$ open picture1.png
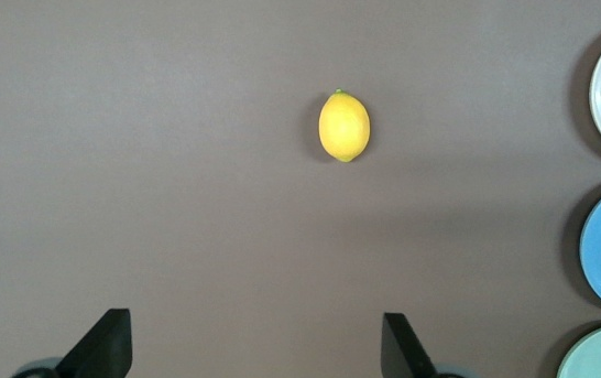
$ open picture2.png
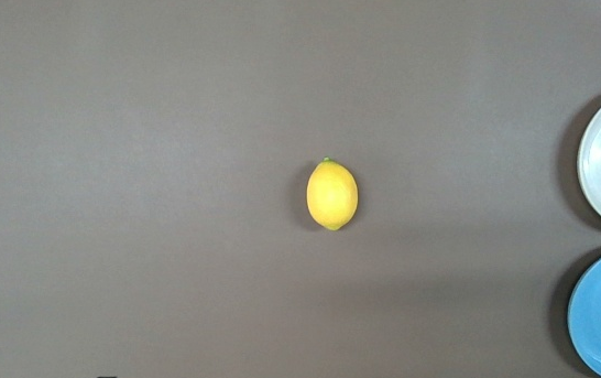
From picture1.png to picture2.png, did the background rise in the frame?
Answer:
no
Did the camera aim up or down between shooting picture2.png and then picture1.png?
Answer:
down
